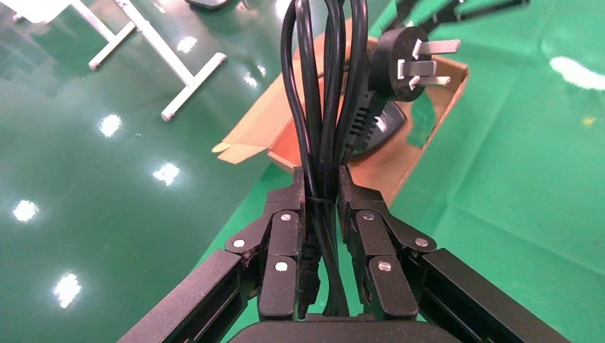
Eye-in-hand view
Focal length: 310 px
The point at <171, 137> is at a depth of 5.1 feet.
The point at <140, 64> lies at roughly 6.1 feet from the camera.
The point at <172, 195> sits 4.6 feet from the camera.
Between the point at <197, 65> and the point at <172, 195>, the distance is 2.8 feet.
